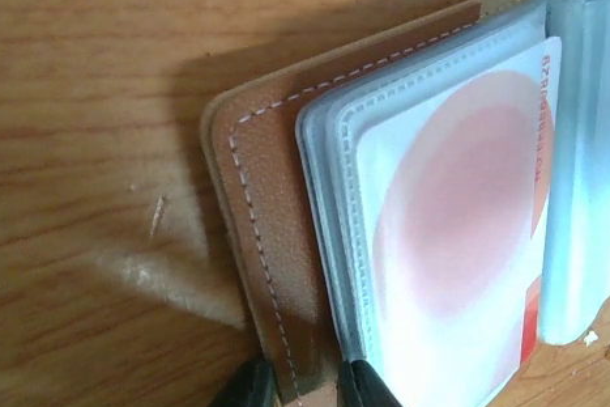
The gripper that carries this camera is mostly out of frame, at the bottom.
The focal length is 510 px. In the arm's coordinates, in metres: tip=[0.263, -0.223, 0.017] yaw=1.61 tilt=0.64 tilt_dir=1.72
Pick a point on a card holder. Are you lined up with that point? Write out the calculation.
Card holder: pixel (252, 152)
Spot straight below the gripper: (298, 388)
Offset right in the image ≈ -0.009 m
Offset up in the image ≈ 0.047 m
Image right, in the arm's axes = (cos(yaw), sin(yaw)) = (cos(1.61), sin(1.61)) = (-0.039, 0.999)
Image up, in the arm's axes = (-sin(yaw), cos(yaw)) = (-0.999, -0.039)
Move = offset right · image right + offset up · image up = -0.009 · (-0.039, 0.999) + 0.047 · (-0.999, -0.039) = (-0.047, -0.011) m
Target = tip + move = (0.263, -0.223) + (-0.047, -0.011) = (0.216, -0.234) m
Length of the move = √((-0.047)² + (-0.011)²) = 0.048 m
Lined up (within 0.02 m)? 0.048 ≥ 0.02, so no
